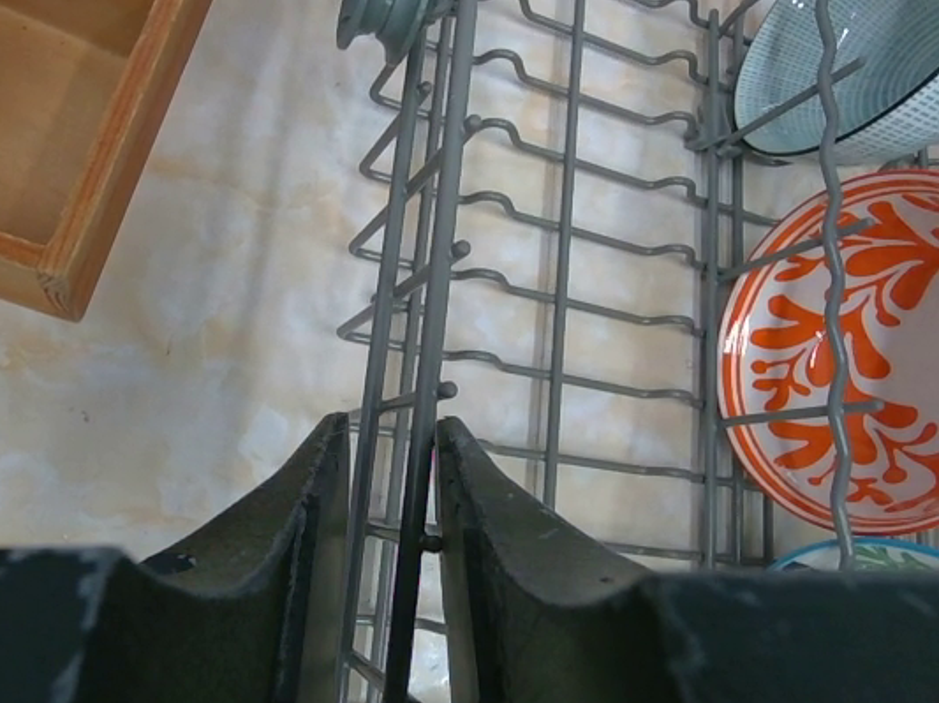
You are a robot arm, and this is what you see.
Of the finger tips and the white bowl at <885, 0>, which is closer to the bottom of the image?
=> the finger tips
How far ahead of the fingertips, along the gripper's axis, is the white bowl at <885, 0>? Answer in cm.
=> roughly 19.4 cm
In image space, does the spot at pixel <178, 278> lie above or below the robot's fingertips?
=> above
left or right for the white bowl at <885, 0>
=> right
